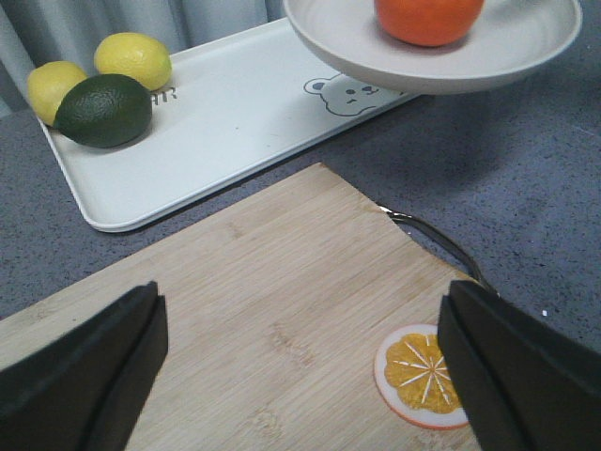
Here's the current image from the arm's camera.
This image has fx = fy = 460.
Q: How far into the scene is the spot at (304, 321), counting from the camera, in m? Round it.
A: About 0.28 m.
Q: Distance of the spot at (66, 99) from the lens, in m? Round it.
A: 0.41 m or so.
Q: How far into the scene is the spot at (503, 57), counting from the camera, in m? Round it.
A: Its depth is about 0.32 m.
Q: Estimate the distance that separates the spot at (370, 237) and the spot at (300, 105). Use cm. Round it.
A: The distance is about 21 cm.
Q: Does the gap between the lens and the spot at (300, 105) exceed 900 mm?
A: No.
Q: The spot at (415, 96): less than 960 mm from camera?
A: Yes.
